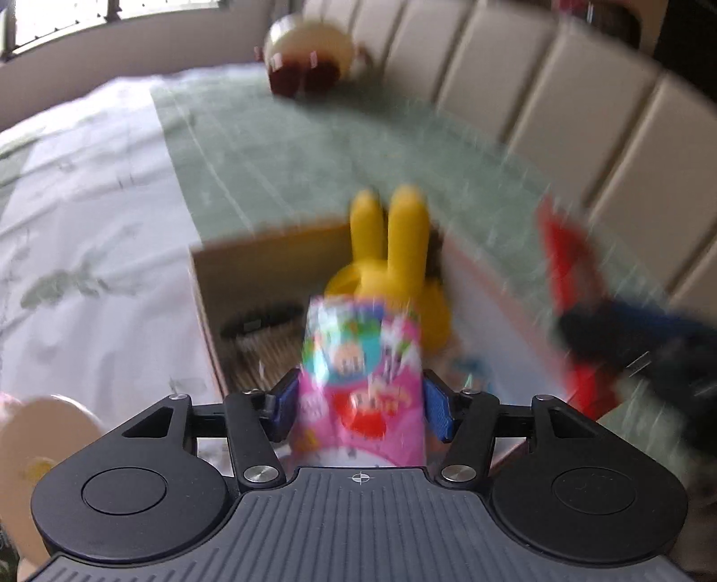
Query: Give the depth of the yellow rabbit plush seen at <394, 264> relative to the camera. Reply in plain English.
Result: About 199 millimetres from the camera.
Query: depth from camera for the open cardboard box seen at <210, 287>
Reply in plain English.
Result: 210 millimetres or so.
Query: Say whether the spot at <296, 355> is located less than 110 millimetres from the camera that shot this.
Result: nope
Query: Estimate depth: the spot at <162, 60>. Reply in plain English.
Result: Estimated at 1235 millimetres.
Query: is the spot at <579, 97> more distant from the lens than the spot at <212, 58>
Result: nope
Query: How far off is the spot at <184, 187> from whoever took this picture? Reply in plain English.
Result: Roughly 348 millimetres from the viewpoint.
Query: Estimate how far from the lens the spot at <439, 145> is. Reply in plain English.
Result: That's 573 millimetres.
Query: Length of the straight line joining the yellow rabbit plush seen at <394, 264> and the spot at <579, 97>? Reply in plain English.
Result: approx 463 millimetres
